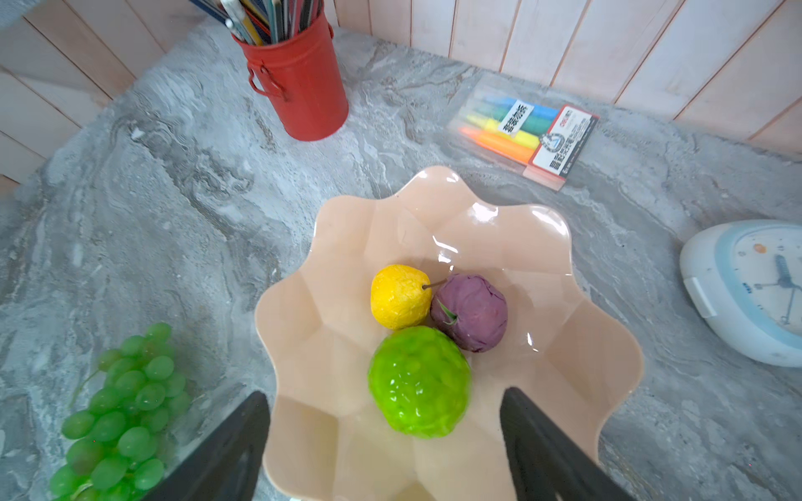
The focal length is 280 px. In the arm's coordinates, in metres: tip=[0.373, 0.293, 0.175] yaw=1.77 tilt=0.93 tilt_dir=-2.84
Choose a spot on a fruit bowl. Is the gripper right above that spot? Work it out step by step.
Fruit bowl: at (566, 353)
Where the gripper would land: (399, 398)
Offset right in the picture ≈ 0.118 m
Offset up in the picture ≈ 0.025 m
Picture right, in the arm's axes = (cos(yaw), sin(yaw)) = (cos(1.77), sin(1.77)) = (-0.198, 0.980)
Picture up, in the arm's axes = (-sin(yaw), cos(yaw)) = (-0.980, -0.198)
Move = offset right * picture right + offset up * picture up = 0.118 * (-0.198, 0.980) + 0.025 * (-0.980, -0.198) = (-0.048, 0.111) m
Goal = tip + move = (0.373, 0.293) + (-0.048, 0.111) = (0.325, 0.404) m
Length of the move = sqrt((-0.048)^2 + 0.111^2) = 0.121 m
Lined up (within 0.02 m)? 0.121 >= 0.02, so no
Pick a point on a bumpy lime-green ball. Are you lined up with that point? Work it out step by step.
Bumpy lime-green ball: at (419, 374)
Where the gripper would land: (399, 398)
Offset right in the picture ≈ 0.014 m
Offset up in the picture ≈ 0.012 m
Picture right, in the arm's axes = (cos(yaw), sin(yaw)) = (cos(1.77), sin(1.77)) = (-0.198, 0.980)
Picture up, in the arm's axes = (-sin(yaw), cos(yaw)) = (-0.980, -0.198)
Move = offset right * picture right + offset up * picture up = 0.014 * (-0.198, 0.980) + 0.012 * (-0.980, -0.198) = (-0.015, 0.011) m
Goal = tip + move = (0.373, 0.293) + (-0.015, 0.011) = (0.358, 0.304) m
Length of the move = sqrt((-0.015)^2 + 0.011^2) = 0.019 m
Lined up (within 0.02 m)? 0.019 < 0.02, so yes
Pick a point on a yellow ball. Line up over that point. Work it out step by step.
Yellow ball: at (399, 296)
Where the gripper would land: (399, 398)
Offset right in the picture ≈ 0.002 m
Offset up in the picture ≈ 0.064 m
Picture right, in the arm's axes = (cos(yaw), sin(yaw)) = (cos(1.77), sin(1.77)) = (-0.198, 0.980)
Picture up, in the arm's axes = (-sin(yaw), cos(yaw)) = (-0.980, -0.198)
Move = offset right * picture right + offset up * picture up = 0.002 * (-0.198, 0.980) + 0.064 * (-0.980, -0.198) = (-0.063, -0.011) m
Goal = tip + move = (0.373, 0.293) + (-0.063, -0.011) = (0.310, 0.282) m
Length of the move = sqrt((-0.063)^2 + (-0.011)^2) = 0.064 m
Lined up already (within 0.02 m)? 0.064 >= 0.02, so no
